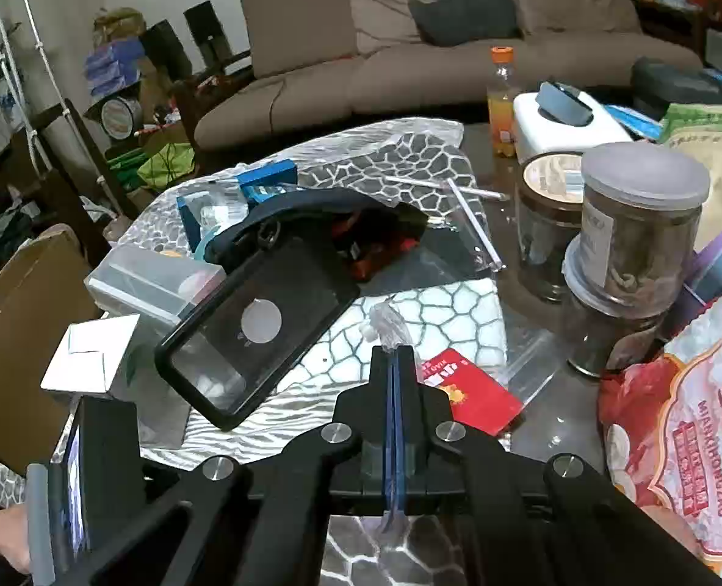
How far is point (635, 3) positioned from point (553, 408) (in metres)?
1.780

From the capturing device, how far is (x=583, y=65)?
2.760 ft

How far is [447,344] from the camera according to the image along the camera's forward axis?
0.996ft

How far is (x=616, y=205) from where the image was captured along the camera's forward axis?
14.8 cm

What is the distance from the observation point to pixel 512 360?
0.265 metres

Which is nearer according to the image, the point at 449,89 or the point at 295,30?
the point at 449,89

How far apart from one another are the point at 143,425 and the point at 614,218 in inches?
14.17

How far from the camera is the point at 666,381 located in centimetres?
15.4

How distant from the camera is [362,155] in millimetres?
585

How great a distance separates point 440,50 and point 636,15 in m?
0.944

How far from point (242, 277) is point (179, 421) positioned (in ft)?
0.491

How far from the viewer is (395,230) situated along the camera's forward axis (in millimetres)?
408

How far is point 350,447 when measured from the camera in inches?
3.18

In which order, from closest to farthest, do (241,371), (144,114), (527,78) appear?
(241,371) → (527,78) → (144,114)

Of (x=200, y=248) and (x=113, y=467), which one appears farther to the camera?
(x=200, y=248)

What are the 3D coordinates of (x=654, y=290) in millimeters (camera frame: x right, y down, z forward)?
(165, 2, 166)

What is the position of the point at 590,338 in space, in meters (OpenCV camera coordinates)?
(0.156, 0.034, 0.224)

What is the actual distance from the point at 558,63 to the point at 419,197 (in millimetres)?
868

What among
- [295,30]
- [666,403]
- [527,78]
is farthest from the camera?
[295,30]

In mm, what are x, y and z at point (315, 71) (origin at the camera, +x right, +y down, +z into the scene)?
(-190, -846, 1263)

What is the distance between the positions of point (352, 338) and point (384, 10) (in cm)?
142.5

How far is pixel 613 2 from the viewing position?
3.023 ft

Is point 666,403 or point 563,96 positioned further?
point 563,96
